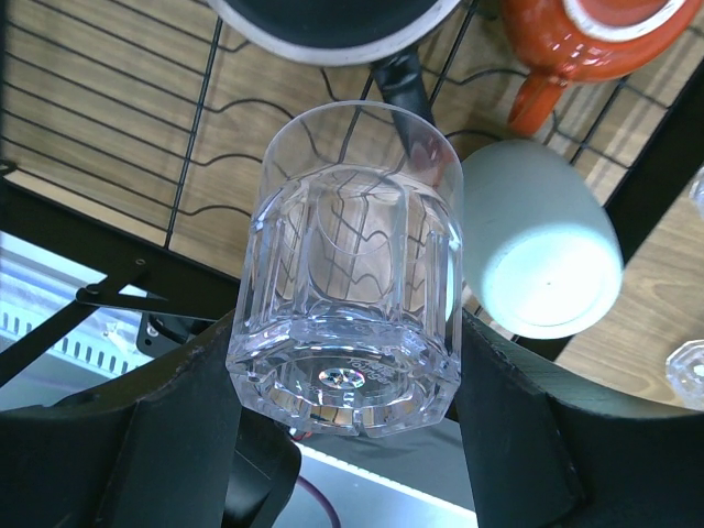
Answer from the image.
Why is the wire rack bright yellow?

The wire rack is actually black, not yellow.

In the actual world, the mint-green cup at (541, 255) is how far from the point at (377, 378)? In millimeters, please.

Approximately 86 millimeters

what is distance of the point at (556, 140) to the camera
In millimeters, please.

Approximately 264 millimeters

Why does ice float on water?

Ice floats because it is less dense than liquid water.

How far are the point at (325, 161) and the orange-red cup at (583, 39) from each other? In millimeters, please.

Approximately 126 millimeters

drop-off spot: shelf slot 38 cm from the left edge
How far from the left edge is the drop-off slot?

The drop-off slot is 38 cm from the left edge.

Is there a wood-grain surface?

Yes, under the rack.

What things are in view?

Clear glass, several cups, wire rack, gripper fingers

